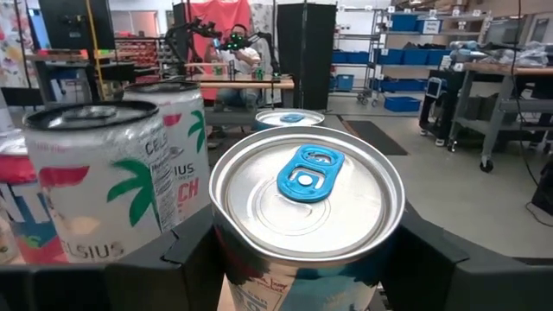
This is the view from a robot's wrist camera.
**Say the depth of the point at (x=322, y=220).
A. 7 cm B. 3 cm C. 14 cm**
A

**For this image, determine the depth of the point at (x=385, y=99).
A. 123 cm B. 243 cm C. 479 cm D. 63 cm**
C

**I'm checking: the point at (x=92, y=131) further than 6.1 cm from the camera?
A. Yes B. No**
A

**Is it the case that the point at (x=31, y=28) is closer to the camera than the point at (x=518, y=84)?
A. Yes B. No**
B

**Is the point at (x=547, y=141) at a shallower depth than the point at (x=218, y=119)?
A. No B. Yes**
A

